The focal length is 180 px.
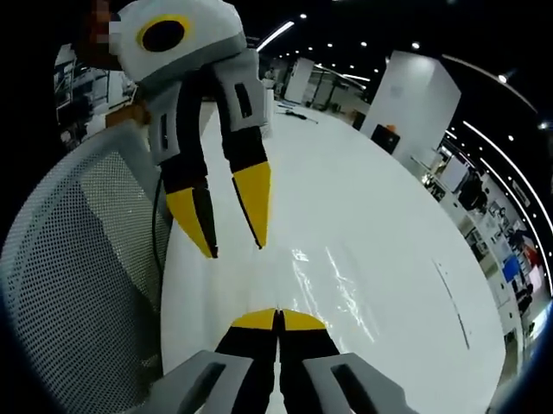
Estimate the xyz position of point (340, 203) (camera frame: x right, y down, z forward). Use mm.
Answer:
(144, -36, 399)

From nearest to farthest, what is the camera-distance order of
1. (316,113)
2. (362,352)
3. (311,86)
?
(362,352)
(316,113)
(311,86)

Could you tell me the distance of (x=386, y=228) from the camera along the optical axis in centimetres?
38.6

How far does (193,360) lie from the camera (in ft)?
0.148

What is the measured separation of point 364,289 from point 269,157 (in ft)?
1.252

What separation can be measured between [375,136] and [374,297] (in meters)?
2.923

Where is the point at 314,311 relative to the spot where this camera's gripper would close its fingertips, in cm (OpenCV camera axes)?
(3.7, 6.3, 8.0)

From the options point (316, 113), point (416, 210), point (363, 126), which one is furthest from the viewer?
point (363, 126)

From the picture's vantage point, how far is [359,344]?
0.182 m

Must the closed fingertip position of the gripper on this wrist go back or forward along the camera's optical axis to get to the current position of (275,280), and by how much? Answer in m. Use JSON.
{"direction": "forward", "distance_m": 0.099}

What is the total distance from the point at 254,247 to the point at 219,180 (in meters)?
0.165

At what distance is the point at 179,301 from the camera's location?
0.172 metres

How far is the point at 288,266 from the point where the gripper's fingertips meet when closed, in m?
0.121

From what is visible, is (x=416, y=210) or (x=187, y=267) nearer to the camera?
(x=187, y=267)

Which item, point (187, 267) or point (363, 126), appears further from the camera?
point (363, 126)

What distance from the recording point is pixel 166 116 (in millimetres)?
91

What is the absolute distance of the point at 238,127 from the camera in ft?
0.314

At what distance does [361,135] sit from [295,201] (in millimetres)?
1250

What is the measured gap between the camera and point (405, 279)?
0.930ft

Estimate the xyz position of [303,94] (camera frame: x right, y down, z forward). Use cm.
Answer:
(85.0, -393.4, 474.6)

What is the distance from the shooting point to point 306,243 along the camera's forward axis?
0.286 m

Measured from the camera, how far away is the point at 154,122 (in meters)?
0.091

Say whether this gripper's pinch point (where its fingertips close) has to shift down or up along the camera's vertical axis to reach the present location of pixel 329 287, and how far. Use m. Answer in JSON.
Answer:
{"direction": "down", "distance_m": 0.042}

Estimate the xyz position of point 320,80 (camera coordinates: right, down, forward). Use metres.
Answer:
(1.370, -4.295, 4.343)

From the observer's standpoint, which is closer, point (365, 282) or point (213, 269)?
point (213, 269)

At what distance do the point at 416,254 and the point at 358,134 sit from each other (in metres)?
1.139

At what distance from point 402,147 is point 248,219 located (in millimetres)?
3091
